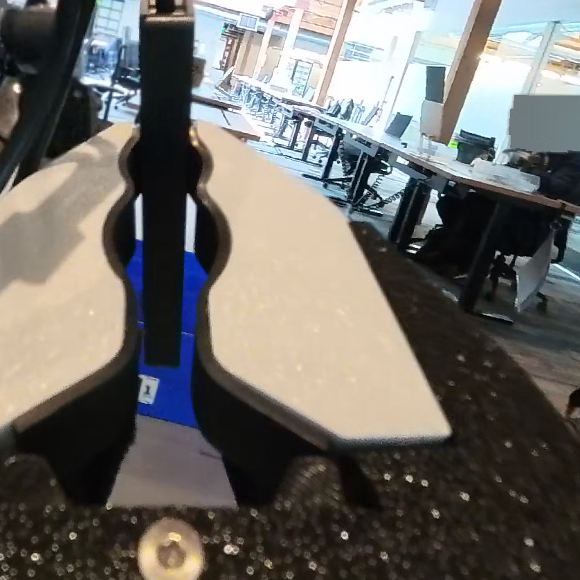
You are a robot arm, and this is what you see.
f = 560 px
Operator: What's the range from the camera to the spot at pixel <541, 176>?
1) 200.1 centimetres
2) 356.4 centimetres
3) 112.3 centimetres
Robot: 2) 356.4 centimetres
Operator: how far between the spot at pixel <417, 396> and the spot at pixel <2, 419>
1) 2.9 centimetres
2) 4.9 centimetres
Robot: 2) 4.9 centimetres
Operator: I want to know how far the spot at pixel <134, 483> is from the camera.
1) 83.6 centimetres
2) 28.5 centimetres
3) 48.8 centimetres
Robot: 3) 48.8 centimetres
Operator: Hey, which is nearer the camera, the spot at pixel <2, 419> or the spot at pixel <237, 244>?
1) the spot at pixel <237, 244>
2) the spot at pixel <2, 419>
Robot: 2) the spot at pixel <2, 419>
